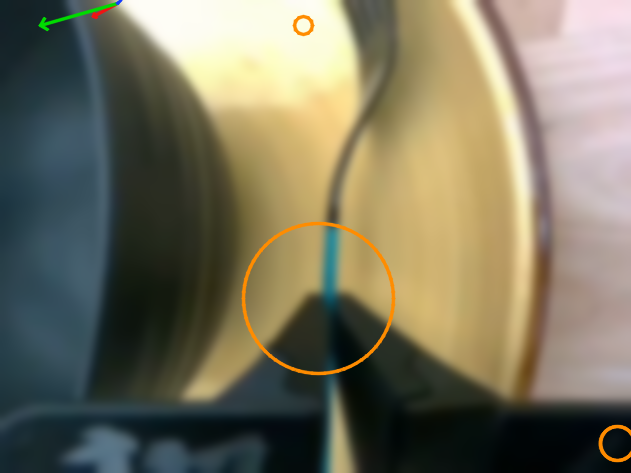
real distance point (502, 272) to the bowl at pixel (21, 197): 6.3 inches
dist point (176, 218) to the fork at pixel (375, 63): 2.5 inches
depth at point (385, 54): 4.2 inches
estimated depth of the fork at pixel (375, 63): 4.4 inches
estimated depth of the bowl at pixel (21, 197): 5.8 inches
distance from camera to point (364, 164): 4.8 inches
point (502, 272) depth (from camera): 4.0 inches
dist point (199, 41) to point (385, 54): 3.5 inches
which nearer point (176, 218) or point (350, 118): point (176, 218)
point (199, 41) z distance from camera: 6.4 inches
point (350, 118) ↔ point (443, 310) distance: 2.4 inches
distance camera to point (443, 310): 4.3 inches
